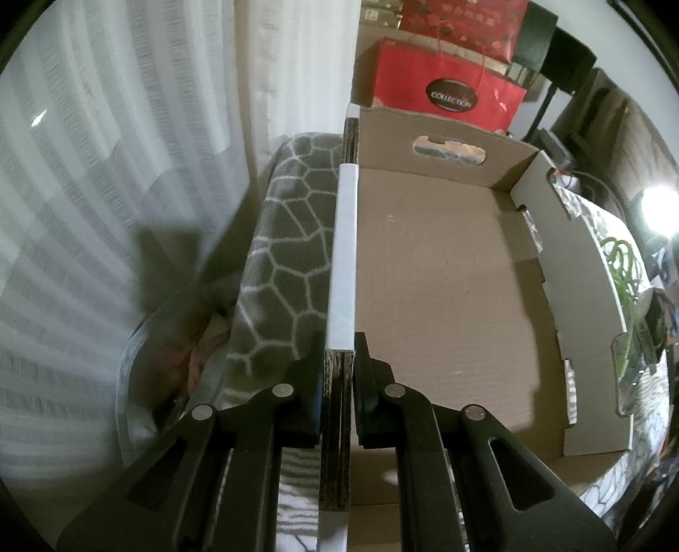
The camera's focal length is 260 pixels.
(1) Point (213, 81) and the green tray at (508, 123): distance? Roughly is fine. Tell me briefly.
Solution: I don't see the green tray anywhere in the frame.
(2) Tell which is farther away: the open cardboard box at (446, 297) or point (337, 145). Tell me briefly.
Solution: It's point (337, 145).
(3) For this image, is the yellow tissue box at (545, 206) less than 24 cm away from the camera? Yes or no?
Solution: This image doesn't seem to have a yellow tissue box in it.
